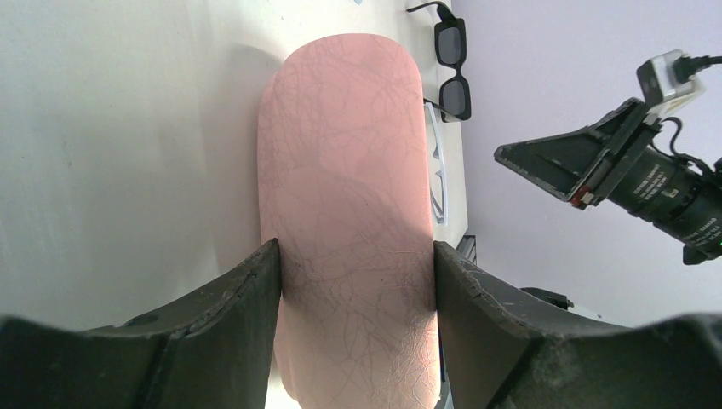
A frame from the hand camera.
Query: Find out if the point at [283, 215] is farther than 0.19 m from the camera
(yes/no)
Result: No.
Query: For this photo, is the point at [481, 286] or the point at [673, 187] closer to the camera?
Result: The point at [481, 286].
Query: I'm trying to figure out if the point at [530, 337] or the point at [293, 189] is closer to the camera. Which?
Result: The point at [530, 337].
